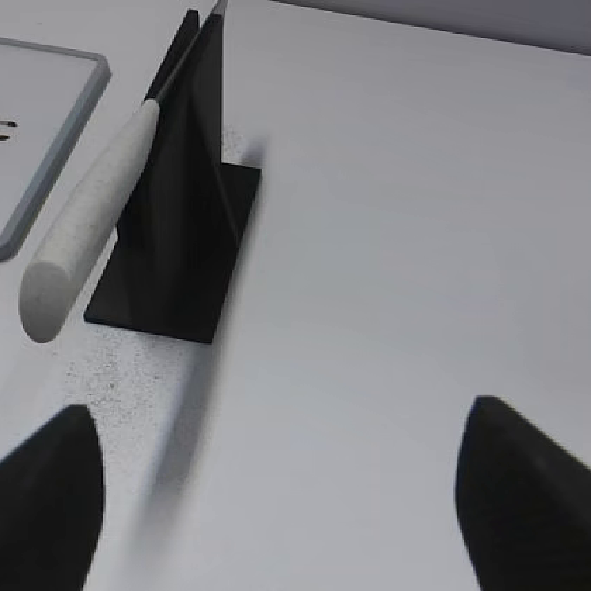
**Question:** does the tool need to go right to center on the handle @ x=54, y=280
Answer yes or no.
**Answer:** no

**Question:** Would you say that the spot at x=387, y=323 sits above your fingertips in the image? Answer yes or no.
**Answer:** yes

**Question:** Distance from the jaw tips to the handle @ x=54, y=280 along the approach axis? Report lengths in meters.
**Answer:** 0.133 m

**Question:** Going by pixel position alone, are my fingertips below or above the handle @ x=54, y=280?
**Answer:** below

